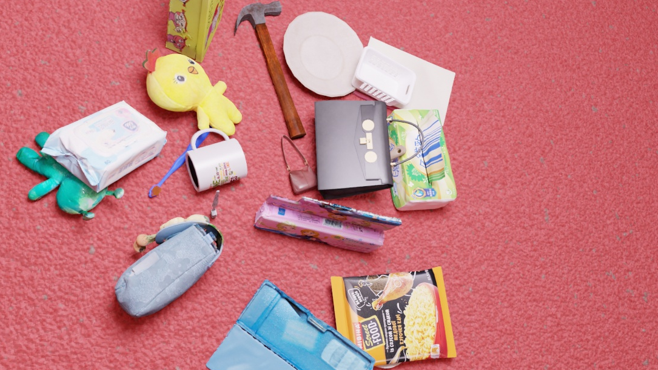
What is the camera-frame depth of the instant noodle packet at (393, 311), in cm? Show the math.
Edge pixels: (335, 324), (448, 310)
True span parallel to the image plane ≈ 20.3 cm
Apparent span = √((448 - 335)² + (324 - 310)²) = 114 px
Focal length ≈ 560 px
Distance from the camera = focal length · true span / apparent span = 560 · 20.3 / 114 = 99.7 cm
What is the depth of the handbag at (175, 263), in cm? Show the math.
Edge pixels: (210, 223), (124, 310)
True span parallel to the image plane ≈ 19.8 cm
Apparent span = √((210 - 124)² + (310 - 223)²) = 122 px
Distance from the camera = focal length · true span / apparent span = 560 · 19.8 / 122 = 90.9 cm
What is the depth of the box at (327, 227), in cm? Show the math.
Edge pixels: (259, 208), (383, 237)
True span parallel to the image plane ≈ 22.1 cm
Apparent span = √((383 - 259)² + (237 - 208)²) = 127 px
Distance from the camera = focal length · true span / apparent span = 560 · 22.1 / 127 = 97.4 cm
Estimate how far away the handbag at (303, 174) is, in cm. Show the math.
Edge pixels: (286, 135), (302, 192)
True span parallel to the image plane ≈ 11.4 cm
Apparent span = √((302 - 286)² + (192 - 135)²) = 59 px
Distance from the camera = focal length · true span / apparent span = 560 · 11.4 / 59 = 108.2 cm
